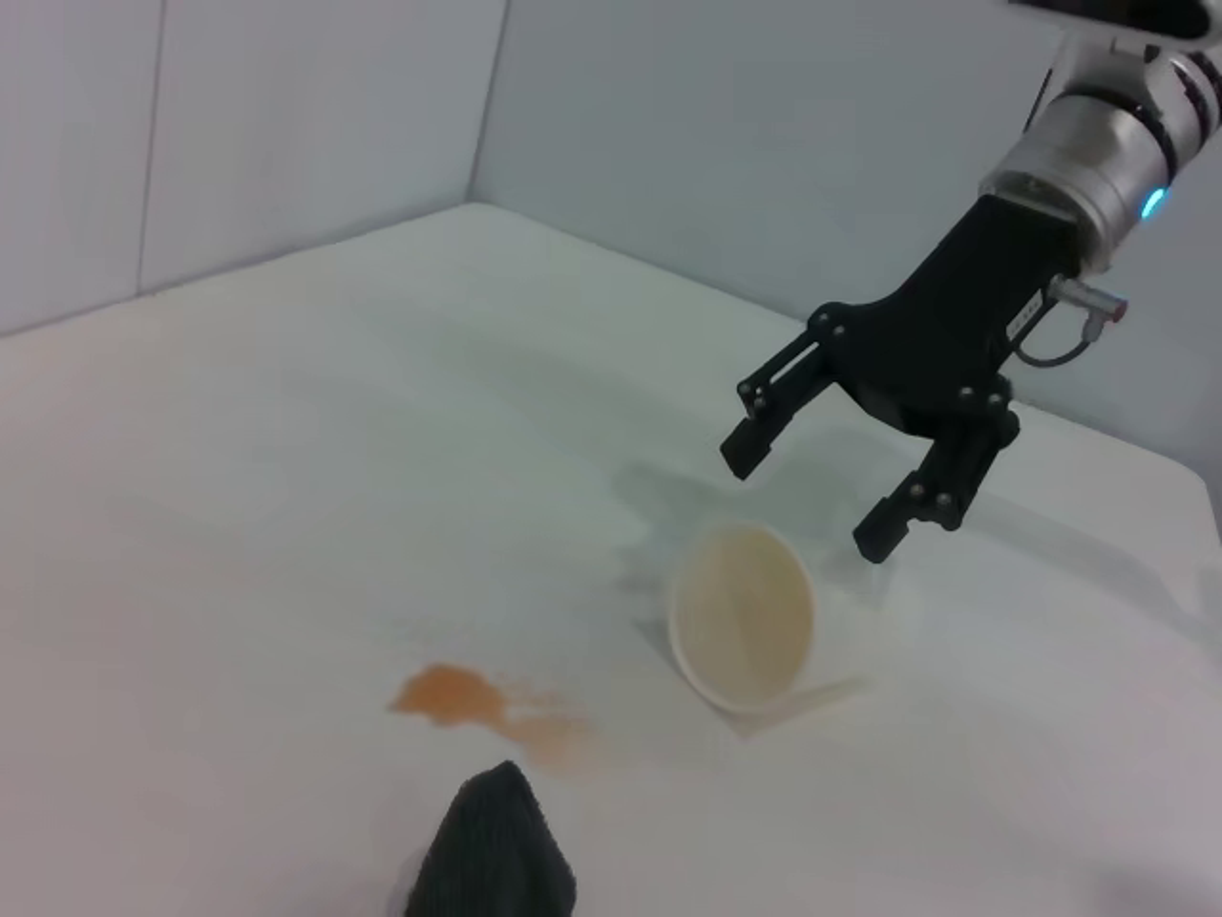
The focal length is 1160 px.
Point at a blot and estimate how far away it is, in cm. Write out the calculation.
Position in the image: (451, 696)
Opposite edges: (414, 678), (586, 746)
Apparent size = sqrt((586 - 414)^2 + (746 - 678)^2) = 185 px
Actual size ≈ 6.5 cm
Distance from the camera = focal length * actual size / apparent size = 1160 * 6.5 / 185 = 40.8 cm
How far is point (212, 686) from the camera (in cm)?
38.0
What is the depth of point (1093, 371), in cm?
85.0
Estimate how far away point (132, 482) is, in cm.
46.8
